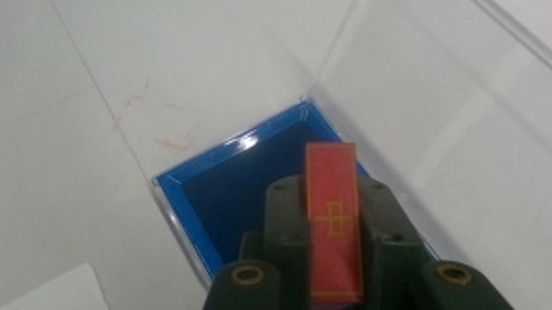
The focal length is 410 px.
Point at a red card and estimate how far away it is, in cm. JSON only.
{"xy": [331, 183], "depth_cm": 9.3}
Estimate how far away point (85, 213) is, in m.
0.193
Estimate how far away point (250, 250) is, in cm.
8.3
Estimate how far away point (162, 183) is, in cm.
18.1
